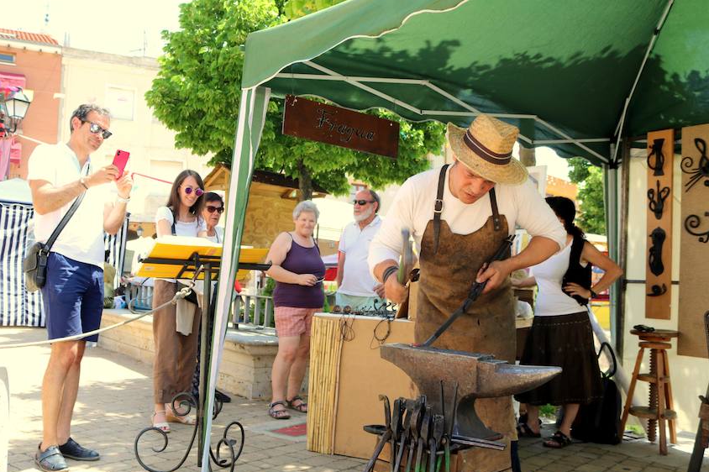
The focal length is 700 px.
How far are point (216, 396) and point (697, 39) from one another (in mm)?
4436

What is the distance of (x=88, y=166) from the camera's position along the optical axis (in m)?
4.19

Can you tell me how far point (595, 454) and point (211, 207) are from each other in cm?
339

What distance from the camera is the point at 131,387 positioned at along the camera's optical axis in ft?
22.8

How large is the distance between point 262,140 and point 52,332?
8755 mm

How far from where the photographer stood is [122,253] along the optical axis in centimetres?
1216

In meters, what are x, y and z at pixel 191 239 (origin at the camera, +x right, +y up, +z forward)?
(-0.94, -0.02, 4.06)

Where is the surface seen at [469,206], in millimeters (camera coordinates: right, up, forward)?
(505, 131, 3109)

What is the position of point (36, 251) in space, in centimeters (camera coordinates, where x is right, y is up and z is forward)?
(-174, -9, 384)

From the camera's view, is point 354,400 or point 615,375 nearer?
point 354,400

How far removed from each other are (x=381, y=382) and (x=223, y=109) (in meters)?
9.24

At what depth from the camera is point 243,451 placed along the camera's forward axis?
4640 millimetres

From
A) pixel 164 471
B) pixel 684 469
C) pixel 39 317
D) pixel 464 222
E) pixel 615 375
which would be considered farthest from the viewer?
pixel 39 317

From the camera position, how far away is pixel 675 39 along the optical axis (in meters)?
5.33

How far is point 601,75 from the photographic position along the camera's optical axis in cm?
564

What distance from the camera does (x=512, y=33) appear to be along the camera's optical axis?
4718 millimetres

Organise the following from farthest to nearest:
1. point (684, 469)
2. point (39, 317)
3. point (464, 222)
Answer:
point (39, 317), point (684, 469), point (464, 222)

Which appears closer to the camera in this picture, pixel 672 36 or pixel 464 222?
pixel 464 222

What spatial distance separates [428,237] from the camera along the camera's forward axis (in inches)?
123

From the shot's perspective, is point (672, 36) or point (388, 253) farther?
point (672, 36)

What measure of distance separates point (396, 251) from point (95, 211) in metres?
1.90

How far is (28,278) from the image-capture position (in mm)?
3857

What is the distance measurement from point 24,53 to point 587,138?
30793 mm
